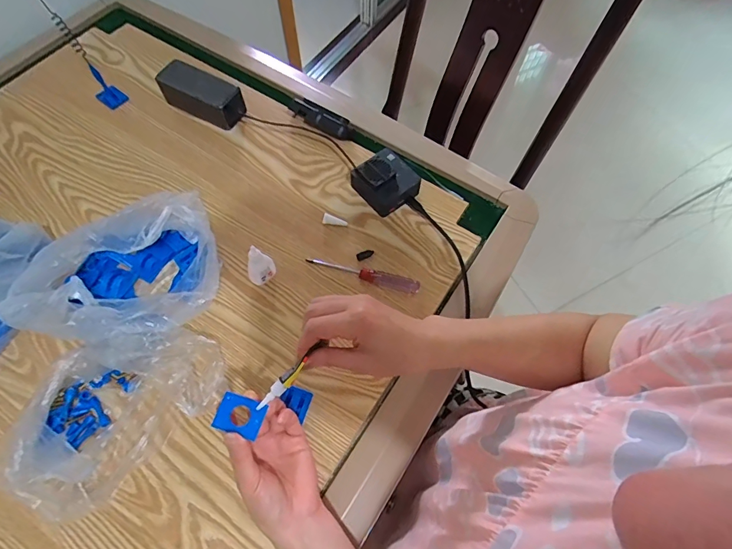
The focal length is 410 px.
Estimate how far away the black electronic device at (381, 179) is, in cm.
58.6
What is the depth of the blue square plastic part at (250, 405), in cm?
36.5
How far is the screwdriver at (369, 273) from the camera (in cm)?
54.6
